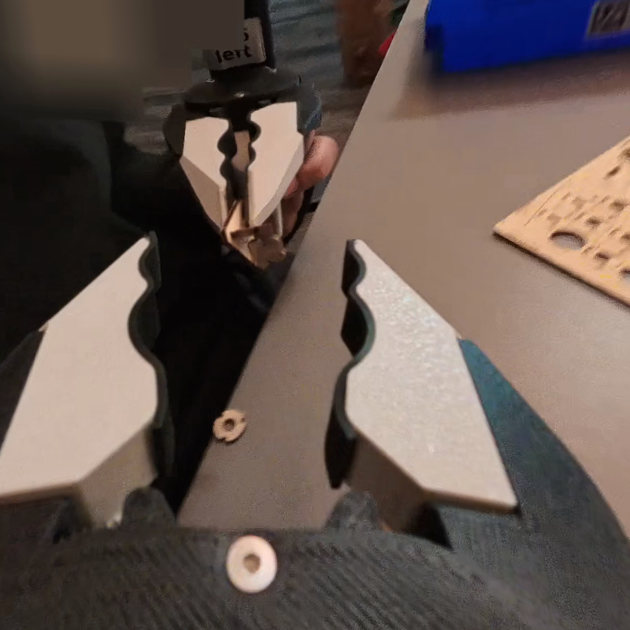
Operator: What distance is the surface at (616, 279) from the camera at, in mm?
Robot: 247
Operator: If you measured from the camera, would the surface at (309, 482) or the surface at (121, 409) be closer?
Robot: surface at (121, 409)
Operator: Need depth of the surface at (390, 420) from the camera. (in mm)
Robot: 77
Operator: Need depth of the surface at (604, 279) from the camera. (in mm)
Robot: 248
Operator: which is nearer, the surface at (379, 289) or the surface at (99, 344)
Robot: surface at (99, 344)
